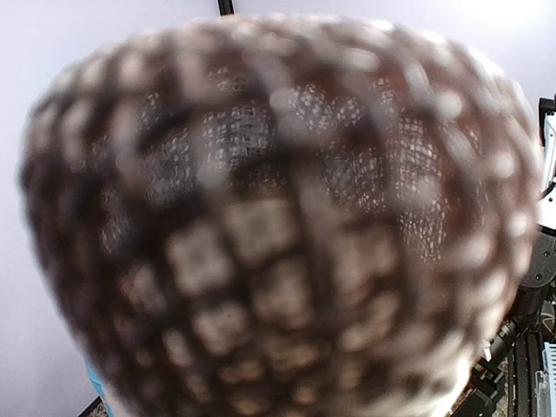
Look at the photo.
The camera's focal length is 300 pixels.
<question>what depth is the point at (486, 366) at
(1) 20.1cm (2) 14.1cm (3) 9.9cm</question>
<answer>(1)</answer>
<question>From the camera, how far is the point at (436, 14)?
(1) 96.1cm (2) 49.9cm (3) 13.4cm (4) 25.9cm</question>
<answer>(2)</answer>
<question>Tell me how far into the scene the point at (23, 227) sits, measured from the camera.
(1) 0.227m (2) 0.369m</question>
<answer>(2)</answer>
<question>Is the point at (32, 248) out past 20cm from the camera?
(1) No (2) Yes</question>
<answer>(2)</answer>
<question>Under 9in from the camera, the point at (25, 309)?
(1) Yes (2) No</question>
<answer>(2)</answer>
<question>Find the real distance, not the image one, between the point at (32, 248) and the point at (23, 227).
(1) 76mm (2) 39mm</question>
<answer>(2)</answer>
